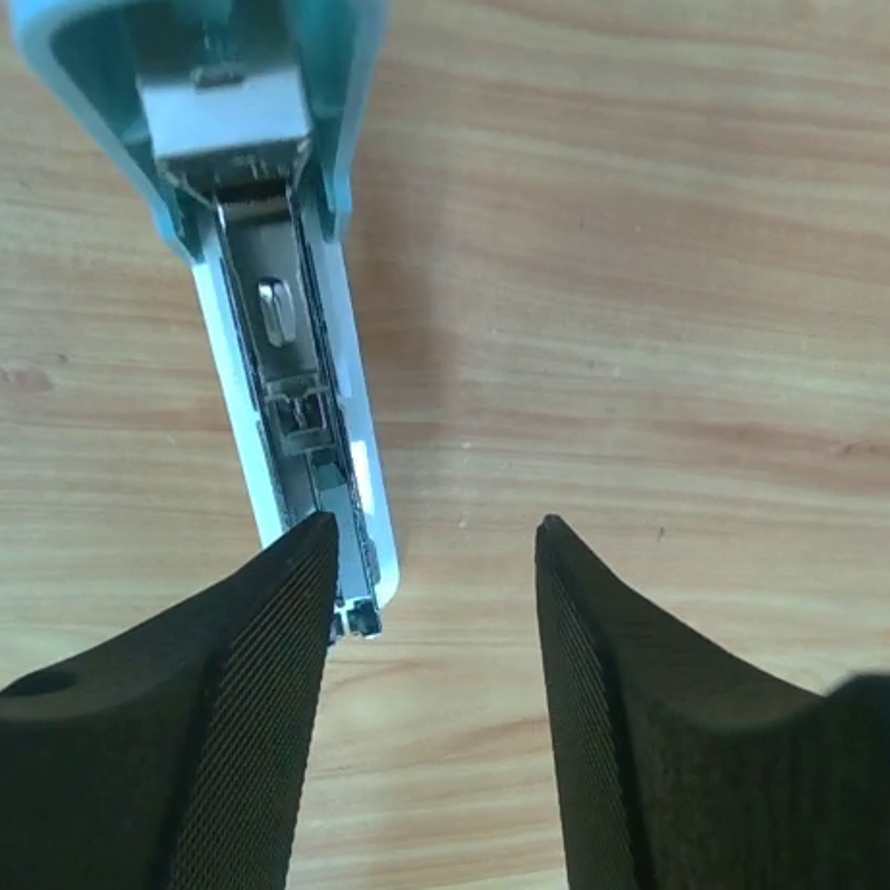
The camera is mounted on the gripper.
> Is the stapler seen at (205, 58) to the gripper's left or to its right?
left
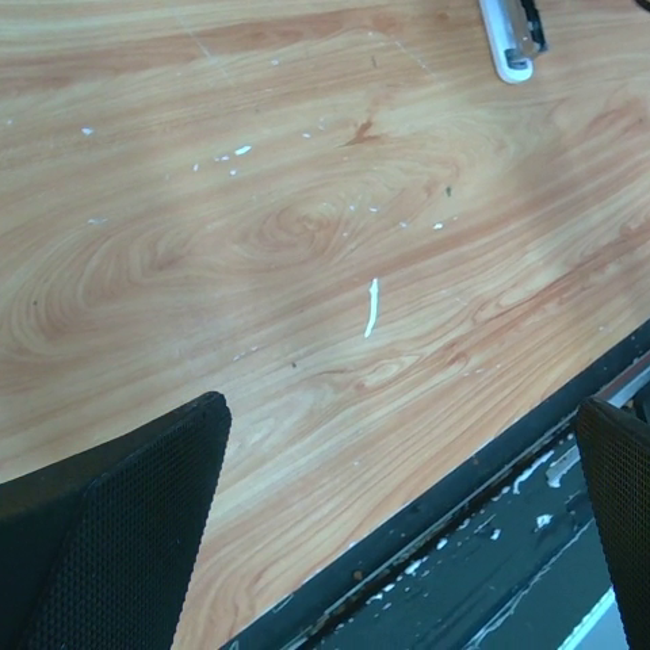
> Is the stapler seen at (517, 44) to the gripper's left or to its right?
right
